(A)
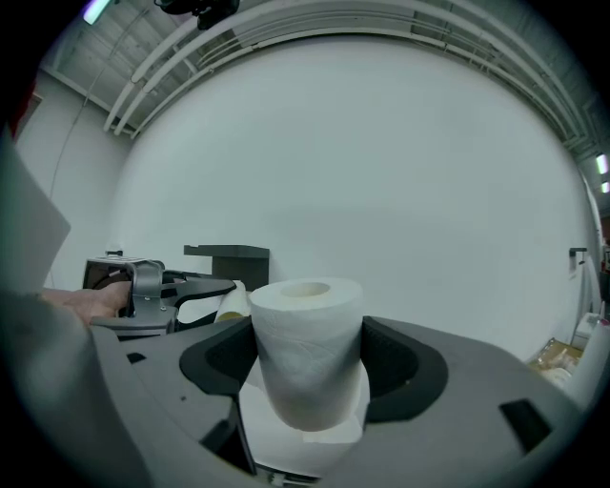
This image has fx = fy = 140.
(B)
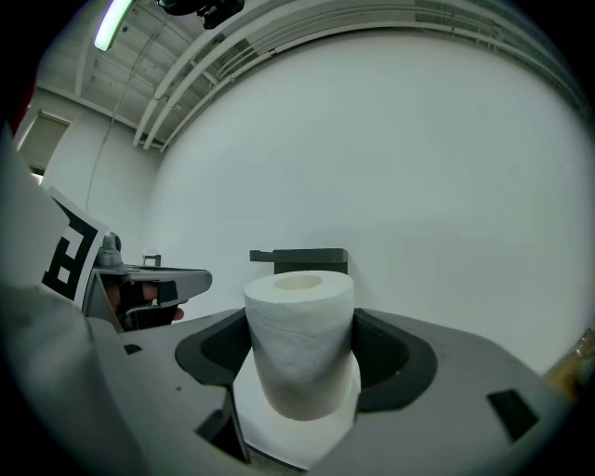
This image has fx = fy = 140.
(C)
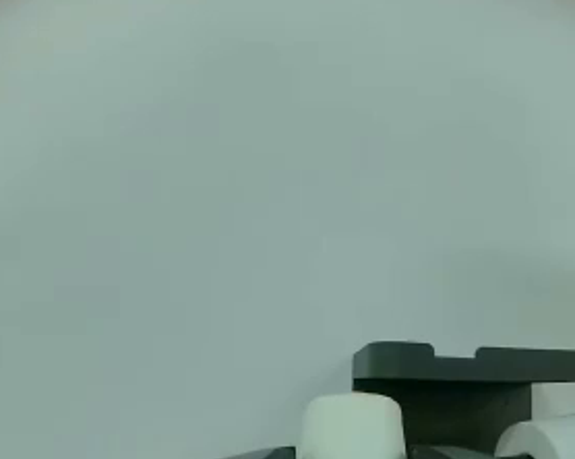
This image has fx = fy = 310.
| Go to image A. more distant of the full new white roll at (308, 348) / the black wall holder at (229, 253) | the black wall holder |
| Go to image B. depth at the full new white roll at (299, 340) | 2.9 inches |
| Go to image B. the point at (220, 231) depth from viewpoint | 17.5 inches |
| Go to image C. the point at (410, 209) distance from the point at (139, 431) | 12.6 inches |
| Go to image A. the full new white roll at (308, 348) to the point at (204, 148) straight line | 26.0 inches |
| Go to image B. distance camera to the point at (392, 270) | 9.1 inches |
